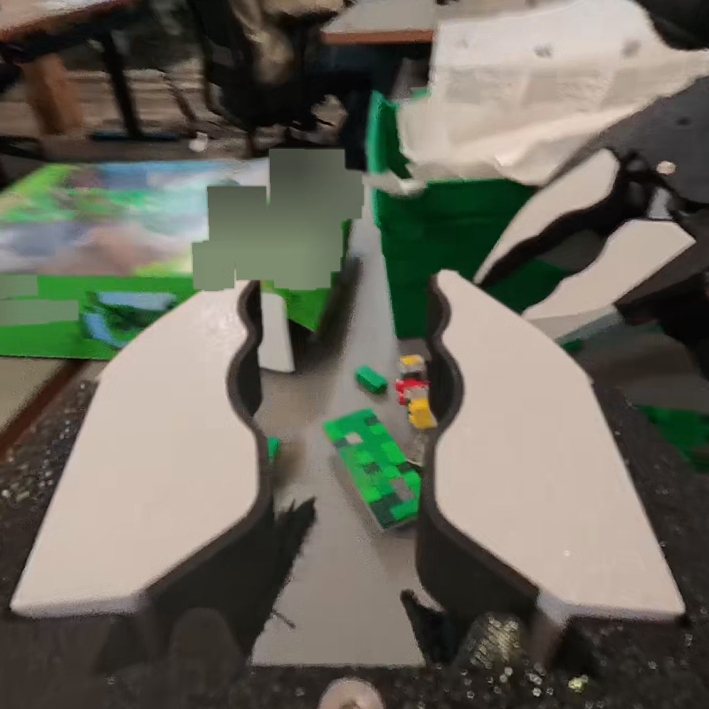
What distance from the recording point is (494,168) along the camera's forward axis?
12.54 inches

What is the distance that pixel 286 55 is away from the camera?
1907mm

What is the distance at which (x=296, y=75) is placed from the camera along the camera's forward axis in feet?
6.289

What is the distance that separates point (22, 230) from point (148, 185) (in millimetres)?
113

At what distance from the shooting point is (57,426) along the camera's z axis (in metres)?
0.084

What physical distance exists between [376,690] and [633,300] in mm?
228

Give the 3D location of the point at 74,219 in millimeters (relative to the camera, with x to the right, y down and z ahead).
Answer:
(-228, -113, 458)

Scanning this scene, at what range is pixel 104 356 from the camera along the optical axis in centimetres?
43.2

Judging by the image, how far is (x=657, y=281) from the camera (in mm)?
238

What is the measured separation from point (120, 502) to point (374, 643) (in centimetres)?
22.6

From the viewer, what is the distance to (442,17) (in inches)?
62.33

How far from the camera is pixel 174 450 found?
81 mm

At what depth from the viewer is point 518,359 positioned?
9.9 centimetres

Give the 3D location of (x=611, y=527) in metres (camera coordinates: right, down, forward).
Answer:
(0.032, 0.021, 0.073)

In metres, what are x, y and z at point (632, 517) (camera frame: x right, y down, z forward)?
(0.035, 0.020, 0.074)
